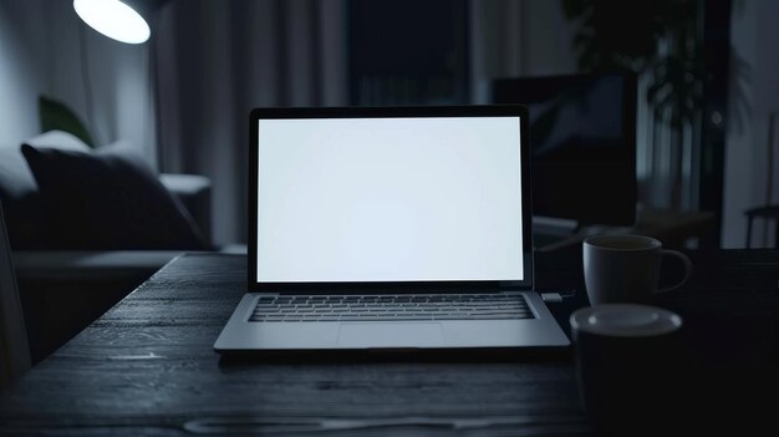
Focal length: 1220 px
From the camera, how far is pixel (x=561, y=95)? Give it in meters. Measured from the camera, pixel (x=561, y=95) is 2.005m away.
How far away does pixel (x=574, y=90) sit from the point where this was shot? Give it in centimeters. Pixel (x=574, y=90) appears at a camera distance of 198.4cm.
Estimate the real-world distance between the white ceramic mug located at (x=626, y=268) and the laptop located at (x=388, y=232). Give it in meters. As the crow flies, the white ceramic mug located at (x=626, y=268) to the laptop located at (x=388, y=232) is 0.268m.
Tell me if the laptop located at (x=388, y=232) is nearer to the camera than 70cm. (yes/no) No.
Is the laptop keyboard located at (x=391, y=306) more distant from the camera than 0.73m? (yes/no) Yes.
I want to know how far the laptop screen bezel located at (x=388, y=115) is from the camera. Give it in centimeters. The range from the camera to the laptop screen bezel located at (x=388, y=115) is 137.8cm.
